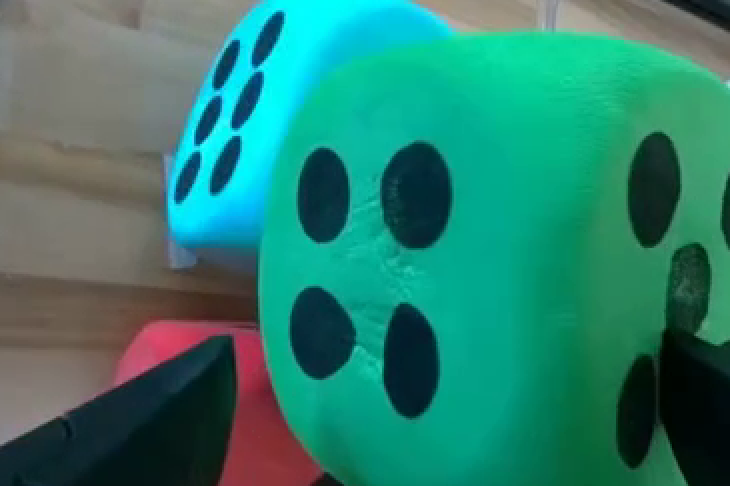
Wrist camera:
For a straight-on approach to the green die @ column 515, row 289, what lateral and vertical repositioning does the gripper need first? Tell me briefly.
The offset is 1cm to the right and 2cm up.
